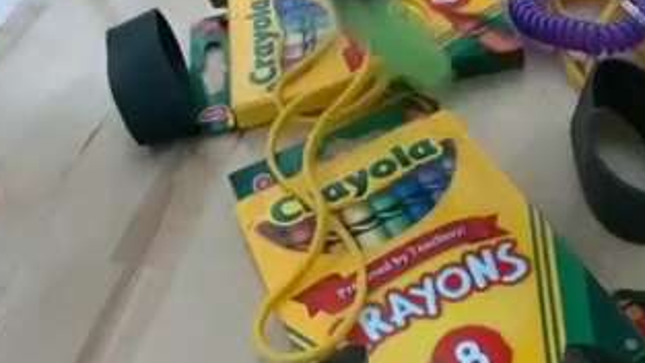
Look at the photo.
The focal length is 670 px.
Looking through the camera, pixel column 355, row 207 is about 184 mm away.
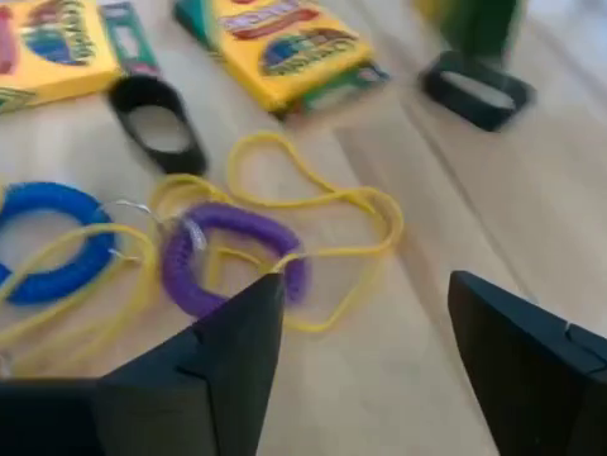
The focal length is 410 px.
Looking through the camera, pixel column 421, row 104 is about 221 mm away.
